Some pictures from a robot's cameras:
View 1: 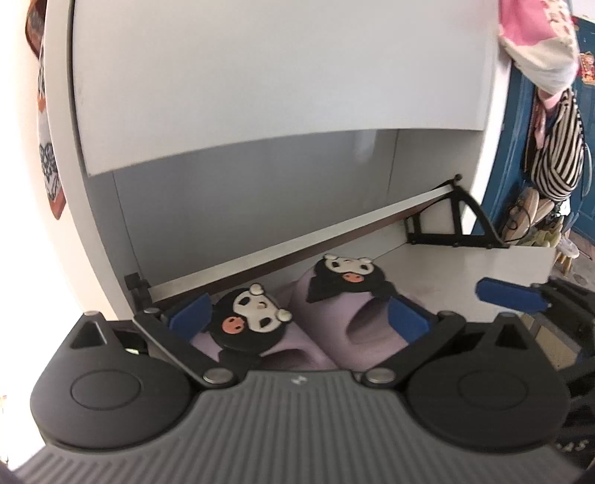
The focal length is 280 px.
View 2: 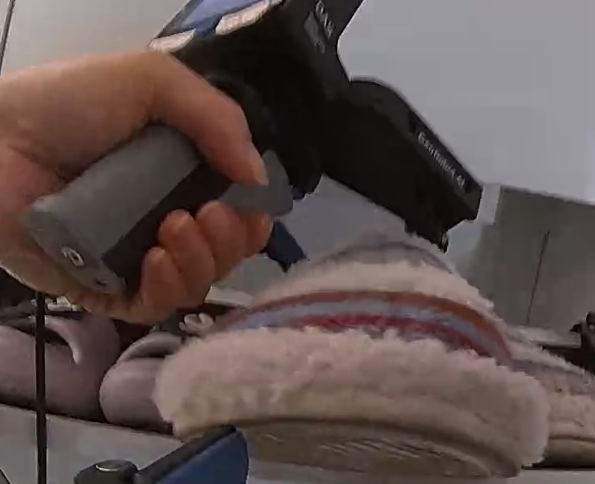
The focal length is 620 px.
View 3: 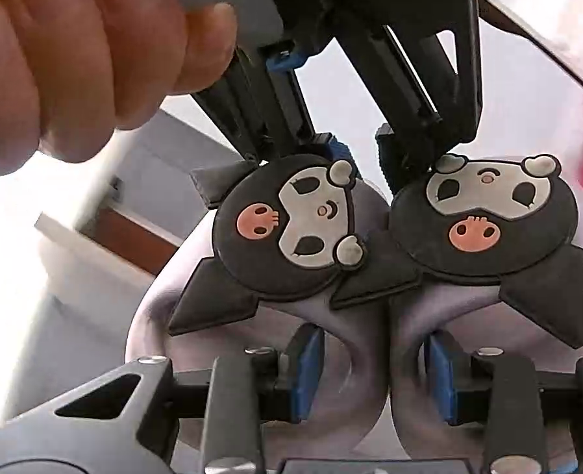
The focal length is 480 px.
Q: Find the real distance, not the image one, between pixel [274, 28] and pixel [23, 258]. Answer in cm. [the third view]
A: Close to 57.3 cm.
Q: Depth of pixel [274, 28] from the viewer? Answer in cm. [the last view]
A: I'd say 14.4 cm.
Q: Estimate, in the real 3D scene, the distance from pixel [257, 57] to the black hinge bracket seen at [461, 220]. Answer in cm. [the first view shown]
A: It's about 41.1 cm.
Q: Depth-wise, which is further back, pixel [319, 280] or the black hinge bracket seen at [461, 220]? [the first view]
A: The black hinge bracket seen at [461, 220].
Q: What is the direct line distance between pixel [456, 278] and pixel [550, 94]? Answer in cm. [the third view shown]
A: ~46.5 cm
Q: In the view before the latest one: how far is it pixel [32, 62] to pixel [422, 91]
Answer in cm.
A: About 25.9 cm.
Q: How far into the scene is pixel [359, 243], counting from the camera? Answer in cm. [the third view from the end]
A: 44.0 cm or so.
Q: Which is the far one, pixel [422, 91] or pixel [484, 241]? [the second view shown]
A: Pixel [484, 241] is deeper.
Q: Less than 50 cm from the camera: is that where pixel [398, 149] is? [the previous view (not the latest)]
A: yes
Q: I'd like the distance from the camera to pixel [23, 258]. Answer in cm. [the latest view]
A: Depth: 58.3 cm.
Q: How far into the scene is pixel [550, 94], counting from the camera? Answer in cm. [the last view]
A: Around 48.9 cm.
